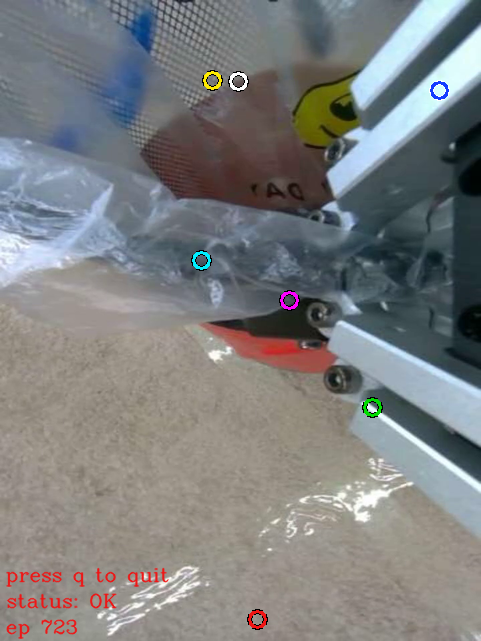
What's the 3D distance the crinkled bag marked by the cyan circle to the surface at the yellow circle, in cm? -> ~16.2 centimetres
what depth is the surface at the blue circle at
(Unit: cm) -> ~6.1 centimetres
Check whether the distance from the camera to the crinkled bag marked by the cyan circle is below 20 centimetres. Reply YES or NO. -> YES
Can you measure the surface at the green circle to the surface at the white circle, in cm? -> ~20.7 centimetres
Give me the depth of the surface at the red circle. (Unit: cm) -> ~37.0 centimetres
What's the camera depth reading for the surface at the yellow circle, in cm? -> ~19.5 centimetres
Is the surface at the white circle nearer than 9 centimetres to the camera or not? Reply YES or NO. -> NO
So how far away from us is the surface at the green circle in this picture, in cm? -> ~8.2 centimetres
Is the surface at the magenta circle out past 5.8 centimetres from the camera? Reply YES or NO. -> YES
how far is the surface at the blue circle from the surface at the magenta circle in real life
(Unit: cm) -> ~5.5 centimetres
